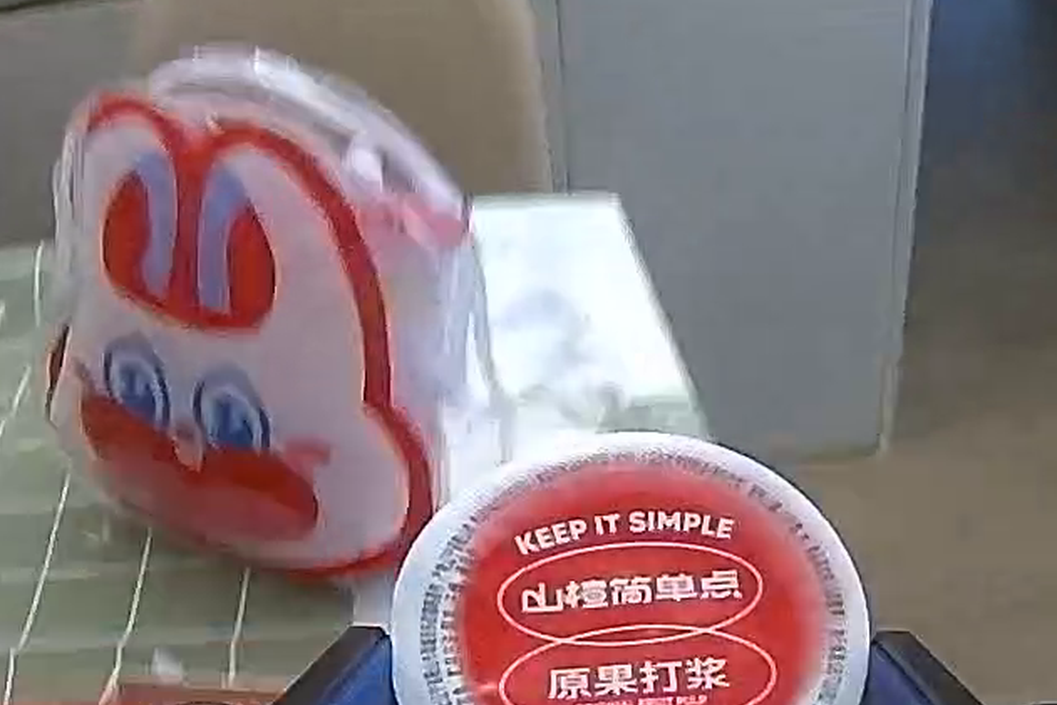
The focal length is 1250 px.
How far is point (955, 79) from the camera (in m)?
2.832
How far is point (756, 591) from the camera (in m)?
0.142
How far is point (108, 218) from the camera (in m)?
0.457
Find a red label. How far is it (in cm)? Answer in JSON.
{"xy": [640, 615], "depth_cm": 14.1}
